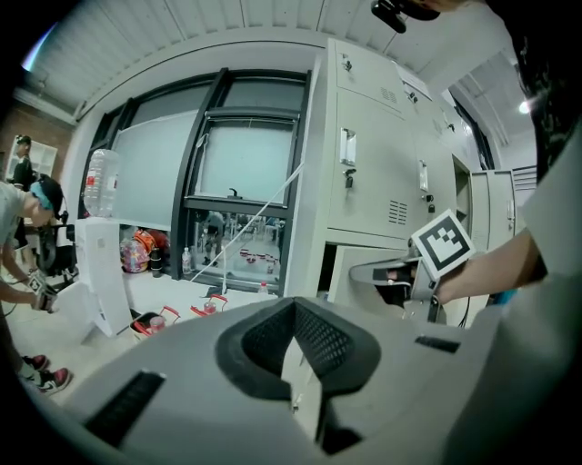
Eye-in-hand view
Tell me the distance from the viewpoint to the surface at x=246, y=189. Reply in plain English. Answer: In camera coordinates, the surface at x=246, y=189 has a depth of 102.4 cm.
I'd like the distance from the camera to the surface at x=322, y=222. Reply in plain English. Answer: Looking through the camera, the surface at x=322, y=222 is about 30.8 cm away.
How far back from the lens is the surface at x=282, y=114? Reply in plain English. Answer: The camera sees the surface at x=282, y=114 at a depth of 91.8 cm.
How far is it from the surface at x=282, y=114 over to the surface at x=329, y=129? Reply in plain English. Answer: The 3D distance between the surface at x=282, y=114 and the surface at x=329, y=129 comes to 94.9 cm.
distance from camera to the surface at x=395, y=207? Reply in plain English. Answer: Looking through the camera, the surface at x=395, y=207 is about 32.1 cm away.
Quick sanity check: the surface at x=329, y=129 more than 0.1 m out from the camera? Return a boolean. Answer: true
